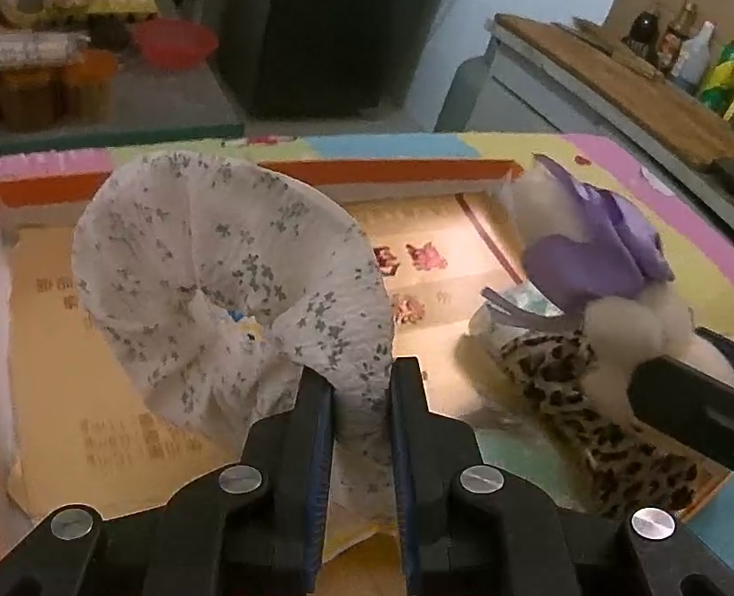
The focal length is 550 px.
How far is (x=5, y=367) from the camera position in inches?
6.89

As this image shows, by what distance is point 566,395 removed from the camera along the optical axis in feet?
0.668

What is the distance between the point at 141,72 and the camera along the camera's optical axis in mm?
925

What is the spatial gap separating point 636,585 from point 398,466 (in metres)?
0.046

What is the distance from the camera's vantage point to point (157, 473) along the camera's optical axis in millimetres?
171

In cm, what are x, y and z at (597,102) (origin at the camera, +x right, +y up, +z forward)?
(43.3, 35.5, 92.0)

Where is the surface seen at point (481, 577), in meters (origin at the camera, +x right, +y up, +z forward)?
(0.016, -0.041, 0.071)

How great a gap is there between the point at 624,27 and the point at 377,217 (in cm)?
147.5

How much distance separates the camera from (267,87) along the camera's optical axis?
1.866 metres

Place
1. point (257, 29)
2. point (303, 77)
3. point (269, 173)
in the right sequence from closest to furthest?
point (269, 173) → point (257, 29) → point (303, 77)

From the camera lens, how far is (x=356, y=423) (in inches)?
4.58

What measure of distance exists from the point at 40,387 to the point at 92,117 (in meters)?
0.759

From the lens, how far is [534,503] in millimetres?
78

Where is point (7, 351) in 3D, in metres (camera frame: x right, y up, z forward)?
(-0.138, -0.025, 0.180)

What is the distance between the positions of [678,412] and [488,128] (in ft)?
3.944

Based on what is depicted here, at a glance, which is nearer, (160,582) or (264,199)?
(160,582)

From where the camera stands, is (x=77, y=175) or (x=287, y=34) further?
(x=287, y=34)

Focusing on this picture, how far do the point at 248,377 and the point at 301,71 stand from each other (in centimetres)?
195.2

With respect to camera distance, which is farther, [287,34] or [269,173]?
[287,34]

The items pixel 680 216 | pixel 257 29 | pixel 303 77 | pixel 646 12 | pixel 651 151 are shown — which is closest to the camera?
pixel 680 216

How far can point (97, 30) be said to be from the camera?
3.229ft

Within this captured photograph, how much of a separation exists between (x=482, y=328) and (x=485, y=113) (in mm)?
1093

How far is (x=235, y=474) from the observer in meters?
0.085
